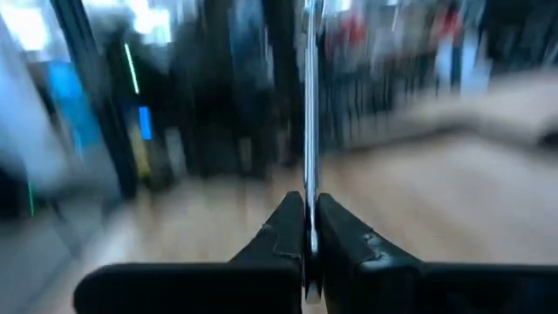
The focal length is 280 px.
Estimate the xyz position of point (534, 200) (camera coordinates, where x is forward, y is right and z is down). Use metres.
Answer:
(0.316, 0.288, 0.047)

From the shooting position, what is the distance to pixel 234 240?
1.096ft

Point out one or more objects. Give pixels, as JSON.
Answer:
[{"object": "thin silver wrench", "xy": [309, 104]}]

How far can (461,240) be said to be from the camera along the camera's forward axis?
10.86 inches

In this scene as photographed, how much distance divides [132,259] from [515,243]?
403 millimetres

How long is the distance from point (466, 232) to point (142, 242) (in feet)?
1.229

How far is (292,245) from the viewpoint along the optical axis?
0.066 metres

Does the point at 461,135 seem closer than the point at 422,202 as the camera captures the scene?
No

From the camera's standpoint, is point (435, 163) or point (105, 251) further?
point (435, 163)

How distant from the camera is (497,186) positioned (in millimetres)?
352

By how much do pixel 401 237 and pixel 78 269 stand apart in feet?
1.207

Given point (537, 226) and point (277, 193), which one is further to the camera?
point (277, 193)

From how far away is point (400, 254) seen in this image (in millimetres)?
61

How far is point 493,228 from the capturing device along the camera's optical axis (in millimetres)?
286

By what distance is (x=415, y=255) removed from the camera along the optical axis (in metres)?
0.269

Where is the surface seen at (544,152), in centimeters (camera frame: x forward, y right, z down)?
(41.2, 38.9, -1.0)

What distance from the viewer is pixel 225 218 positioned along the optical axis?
0.382 metres

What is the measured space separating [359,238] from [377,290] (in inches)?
0.79
